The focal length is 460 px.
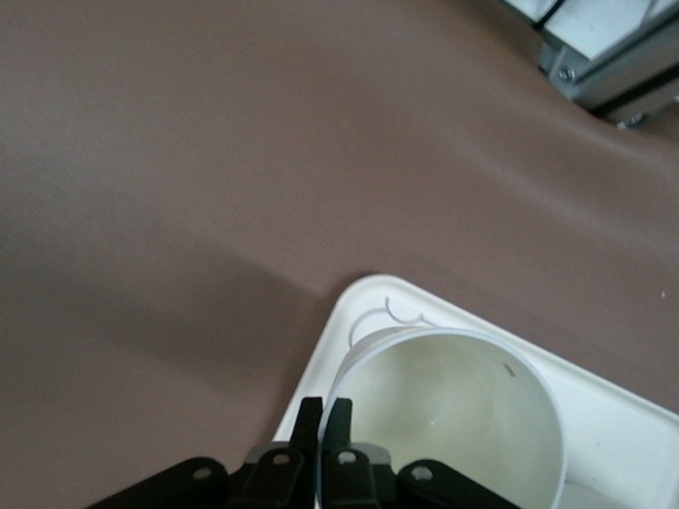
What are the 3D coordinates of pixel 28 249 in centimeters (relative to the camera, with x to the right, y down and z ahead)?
(-18.3, -0.3, 27.1)

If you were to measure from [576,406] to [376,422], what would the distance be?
0.619 ft

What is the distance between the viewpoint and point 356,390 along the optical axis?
20.9 cm

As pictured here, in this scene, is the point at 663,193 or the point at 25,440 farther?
the point at 663,193

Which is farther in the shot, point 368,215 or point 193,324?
point 368,215

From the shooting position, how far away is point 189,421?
0.909 feet

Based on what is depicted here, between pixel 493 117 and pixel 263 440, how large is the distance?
0.889 ft

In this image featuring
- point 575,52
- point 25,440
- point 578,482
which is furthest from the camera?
point 575,52

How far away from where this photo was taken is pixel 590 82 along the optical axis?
0.32m

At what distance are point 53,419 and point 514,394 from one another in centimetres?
25.7

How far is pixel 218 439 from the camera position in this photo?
0.915 ft

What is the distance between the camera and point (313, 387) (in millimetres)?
285

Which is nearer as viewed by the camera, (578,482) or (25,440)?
(25,440)

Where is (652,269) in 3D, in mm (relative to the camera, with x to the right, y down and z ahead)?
(240, 12, 337)

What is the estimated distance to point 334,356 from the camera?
289 millimetres

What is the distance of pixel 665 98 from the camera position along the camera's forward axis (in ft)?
0.98

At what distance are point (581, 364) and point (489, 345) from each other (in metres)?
0.21

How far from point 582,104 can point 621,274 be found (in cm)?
13.0

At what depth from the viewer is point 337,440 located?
0.13m

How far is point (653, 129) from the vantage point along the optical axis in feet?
1.14

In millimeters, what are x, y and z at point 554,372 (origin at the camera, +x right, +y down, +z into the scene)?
(153, 84, 313)

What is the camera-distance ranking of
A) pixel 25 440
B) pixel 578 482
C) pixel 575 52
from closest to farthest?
pixel 25 440, pixel 578 482, pixel 575 52

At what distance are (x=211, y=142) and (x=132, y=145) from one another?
47 mm
